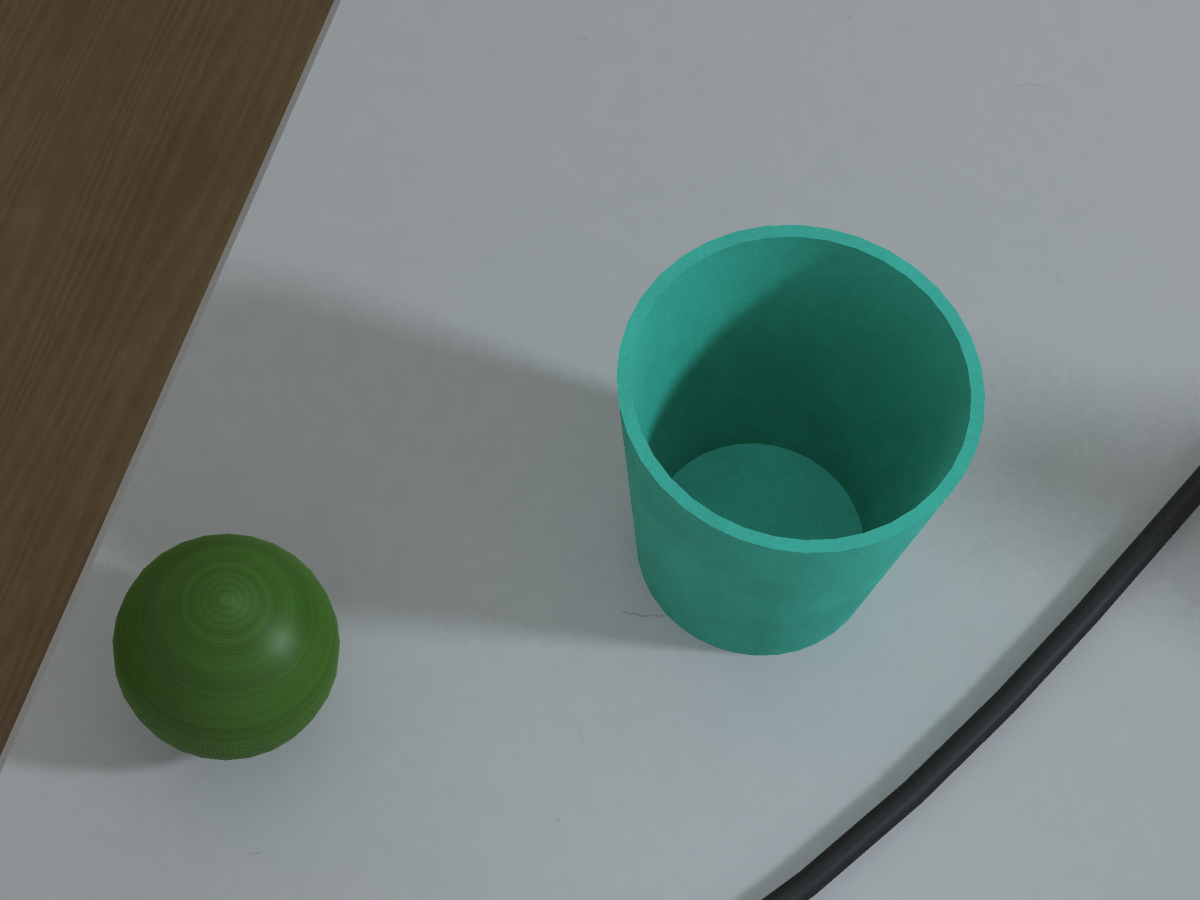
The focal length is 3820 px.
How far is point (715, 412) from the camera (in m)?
0.88
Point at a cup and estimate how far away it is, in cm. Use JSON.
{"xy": [789, 429], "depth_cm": 88.8}
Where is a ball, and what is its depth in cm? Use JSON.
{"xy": [226, 646], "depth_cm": 81.1}
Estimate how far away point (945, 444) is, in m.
0.83
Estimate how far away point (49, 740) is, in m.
0.85
